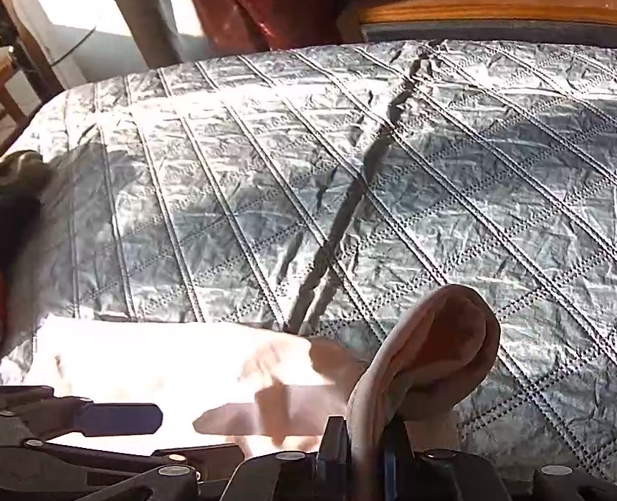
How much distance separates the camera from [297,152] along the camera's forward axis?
0.460 metres

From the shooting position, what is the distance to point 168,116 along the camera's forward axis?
593 mm

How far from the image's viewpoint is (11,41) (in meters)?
1.039

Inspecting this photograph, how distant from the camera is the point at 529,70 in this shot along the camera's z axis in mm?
439

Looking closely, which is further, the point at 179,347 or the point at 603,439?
the point at 179,347

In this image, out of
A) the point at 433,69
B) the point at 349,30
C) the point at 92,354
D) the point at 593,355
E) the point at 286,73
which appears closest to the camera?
the point at 593,355

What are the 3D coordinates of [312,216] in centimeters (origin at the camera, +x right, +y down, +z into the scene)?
(0.3, -2.5, 39.7)

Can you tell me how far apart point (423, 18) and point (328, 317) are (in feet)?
2.521

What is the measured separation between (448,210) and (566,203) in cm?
8.2

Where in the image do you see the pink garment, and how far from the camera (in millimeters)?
(428,358), 143 millimeters

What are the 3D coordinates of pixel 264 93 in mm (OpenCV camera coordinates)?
(-48, -164, 544)

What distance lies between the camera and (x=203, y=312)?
1.208ft

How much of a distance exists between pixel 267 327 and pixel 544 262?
0.588 ft

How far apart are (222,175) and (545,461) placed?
0.355 meters

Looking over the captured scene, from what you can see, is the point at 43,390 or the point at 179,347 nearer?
the point at 43,390

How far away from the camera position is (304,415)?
27.3 cm

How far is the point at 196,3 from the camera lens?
1.157 meters

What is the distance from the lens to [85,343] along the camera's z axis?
38.7 cm
